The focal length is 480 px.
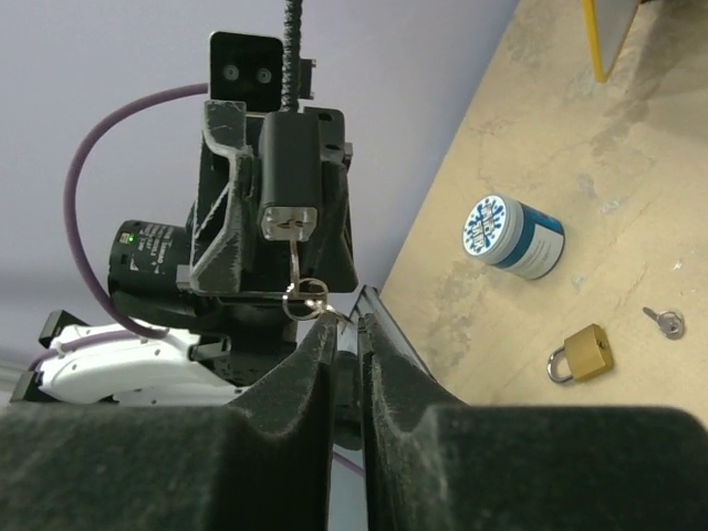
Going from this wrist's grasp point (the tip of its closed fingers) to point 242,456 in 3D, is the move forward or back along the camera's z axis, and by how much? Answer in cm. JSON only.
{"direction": "back", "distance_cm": 11.1}

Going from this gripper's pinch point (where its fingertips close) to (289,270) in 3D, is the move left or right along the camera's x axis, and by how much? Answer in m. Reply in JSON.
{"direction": "left", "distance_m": 0.026}

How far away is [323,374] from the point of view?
0.10 metres

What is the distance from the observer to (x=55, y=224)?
64.1 cm

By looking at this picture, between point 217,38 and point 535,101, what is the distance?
16.02 inches

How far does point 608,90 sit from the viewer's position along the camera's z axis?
17.71 inches

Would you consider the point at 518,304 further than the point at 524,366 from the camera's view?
Yes

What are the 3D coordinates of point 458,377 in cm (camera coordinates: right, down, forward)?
(11.4, 12.3, 52.3)

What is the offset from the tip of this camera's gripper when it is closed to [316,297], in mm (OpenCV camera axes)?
(-14, -3, 67)

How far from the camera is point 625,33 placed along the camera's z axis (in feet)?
1.38

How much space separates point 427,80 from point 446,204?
18.3 centimetres

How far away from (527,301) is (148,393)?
365 millimetres

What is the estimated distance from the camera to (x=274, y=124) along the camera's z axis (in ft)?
0.46

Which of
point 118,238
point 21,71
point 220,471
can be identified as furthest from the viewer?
point 21,71

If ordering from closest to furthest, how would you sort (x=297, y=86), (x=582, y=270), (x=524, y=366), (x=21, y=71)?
1. (x=297, y=86)
2. (x=582, y=270)
3. (x=524, y=366)
4. (x=21, y=71)

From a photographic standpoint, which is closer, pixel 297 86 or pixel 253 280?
pixel 297 86

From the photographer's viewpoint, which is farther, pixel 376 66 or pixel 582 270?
pixel 376 66

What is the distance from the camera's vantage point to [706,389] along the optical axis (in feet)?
0.98

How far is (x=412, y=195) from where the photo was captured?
0.75 meters

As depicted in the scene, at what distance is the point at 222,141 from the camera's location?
0.699 feet

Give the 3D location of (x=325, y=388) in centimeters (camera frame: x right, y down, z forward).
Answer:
(-0.5, 2.4, 9.2)

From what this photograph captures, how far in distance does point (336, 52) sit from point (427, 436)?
68.0 centimetres

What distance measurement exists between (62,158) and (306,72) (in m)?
0.48

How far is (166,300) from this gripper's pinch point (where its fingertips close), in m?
0.18

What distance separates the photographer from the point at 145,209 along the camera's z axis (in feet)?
2.17

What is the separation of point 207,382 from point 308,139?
11.70 inches

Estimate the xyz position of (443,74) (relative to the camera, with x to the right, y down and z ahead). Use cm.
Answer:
(12.7, -27.2, 68.9)
